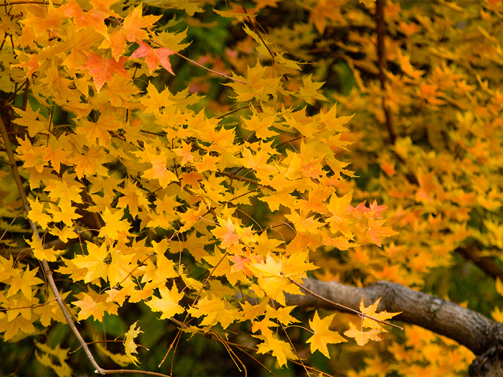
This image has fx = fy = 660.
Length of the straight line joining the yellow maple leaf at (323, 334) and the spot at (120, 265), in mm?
They're about 297 mm apart.

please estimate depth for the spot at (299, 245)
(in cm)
93.8 cm or so.

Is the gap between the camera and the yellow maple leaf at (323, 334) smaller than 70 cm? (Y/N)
N.

